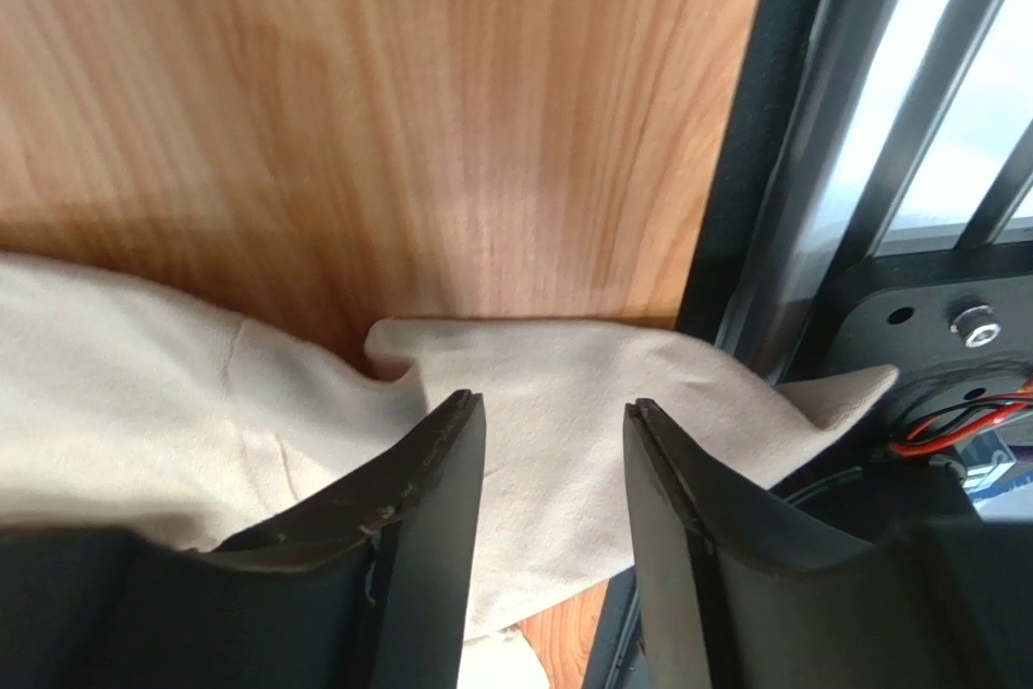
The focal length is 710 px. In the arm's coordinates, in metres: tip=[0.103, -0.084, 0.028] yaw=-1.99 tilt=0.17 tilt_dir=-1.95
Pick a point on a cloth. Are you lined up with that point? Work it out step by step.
Cloth: at (86, 401)
Where the gripper would land: (538, 343)
Error right in the image ≈ -0.095 m
Error up in the image ≈ 0.007 m (measured in the arm's xy plane; from this camera angle, the point appears below the landing spot)
Image right, in the arm's axes = (cos(yaw), sin(yaw)) = (cos(-1.99), sin(-1.99)) = (-0.407, -0.913)
Image up, in the arm's axes = (-sin(yaw), cos(yaw)) = (0.913, -0.407)
Move = error right × image right + error up × image up = -0.095 × (-0.407, -0.913) + 0.007 × (0.913, -0.407) = (0.045, 0.084) m
New position = tip + move = (0.103, -0.084) + (0.045, 0.084) = (0.148, 0.000) m
Distance to move = √(0.045² + 0.084²) = 0.095 m
Lined up (within 0.02 m)? 0.095 ≥ 0.02, so no
